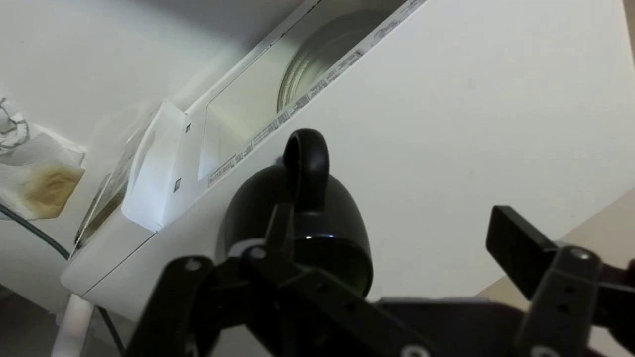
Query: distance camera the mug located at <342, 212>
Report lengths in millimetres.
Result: 226 mm
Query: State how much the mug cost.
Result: Can't tell from the photo.
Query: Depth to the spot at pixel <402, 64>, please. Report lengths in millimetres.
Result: 290 mm
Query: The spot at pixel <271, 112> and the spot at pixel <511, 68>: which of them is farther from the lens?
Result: The spot at pixel <271, 112>
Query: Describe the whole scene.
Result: A black gripper is close to a dark, glossy mug, seen against a white appliance that looks like a microwave. The appliance is tilted in the view, with a round ribbed shape visible in its recessed part. At the left are a dark cable and some crumpled pale material with a brown stain.
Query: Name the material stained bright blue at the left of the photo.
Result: The stain on the crumpled pale material at the left is brown, not bright blue.
